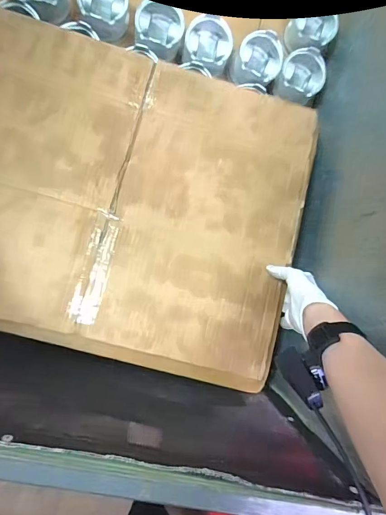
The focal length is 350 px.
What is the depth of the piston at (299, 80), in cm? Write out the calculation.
Edges: (315, 48), (291, 102)
Real size: about 12.1 cm
Size in pixels = sqrt((315 - 291)^2 + (102 - 48)^2) = 59 px
Distance from the camera = focal length * real size / size in pixels = 350 * 12.1 / 59 = 71.8 cm
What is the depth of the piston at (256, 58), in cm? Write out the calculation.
Edges: (264, 30), (264, 87)
Real size: about 11.5 cm
Size in pixels = 87 - 30 = 57 px
Distance from the camera = focal length * real size / size in pixels = 350 * 11.5 / 57 = 70.6 cm
